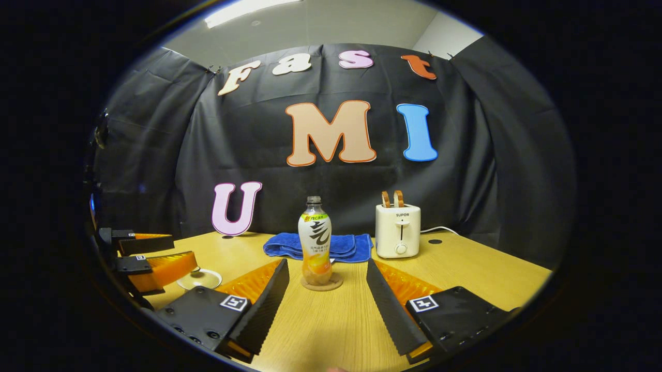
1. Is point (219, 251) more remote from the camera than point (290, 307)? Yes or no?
yes
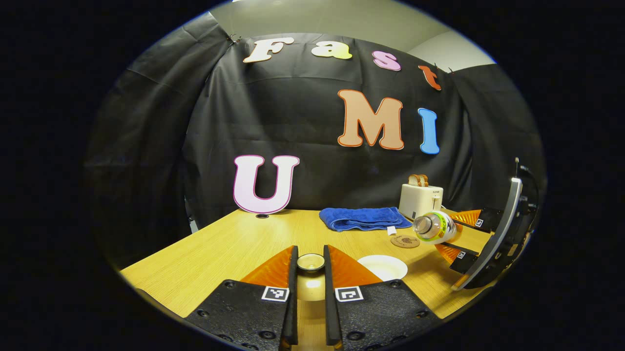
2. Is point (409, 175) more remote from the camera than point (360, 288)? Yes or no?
yes
